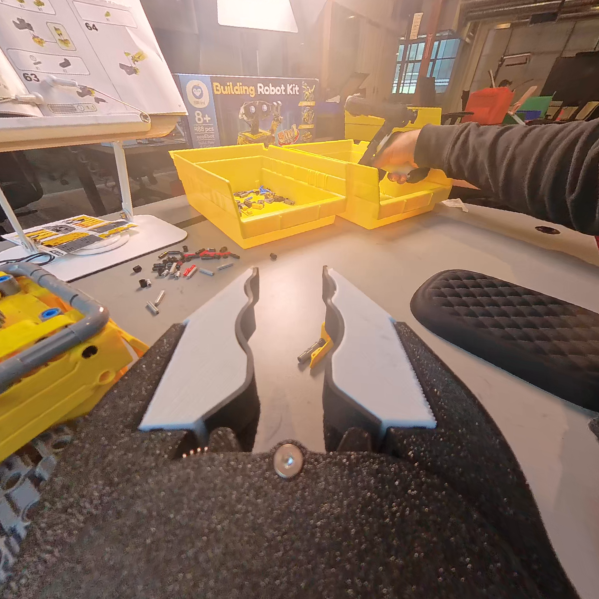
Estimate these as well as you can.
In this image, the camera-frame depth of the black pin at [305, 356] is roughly 22.9 cm.
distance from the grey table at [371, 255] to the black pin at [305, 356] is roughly 22.5 cm
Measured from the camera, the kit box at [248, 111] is 57.4 cm away.
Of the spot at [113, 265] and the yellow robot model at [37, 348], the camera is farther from the spot at [113, 265].
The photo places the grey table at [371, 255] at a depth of 39.1 cm.
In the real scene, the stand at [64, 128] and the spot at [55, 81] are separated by 5.1 cm, point to point.
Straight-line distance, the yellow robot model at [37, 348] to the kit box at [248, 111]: 65.5 cm.
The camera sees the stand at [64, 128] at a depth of 28.0 cm.
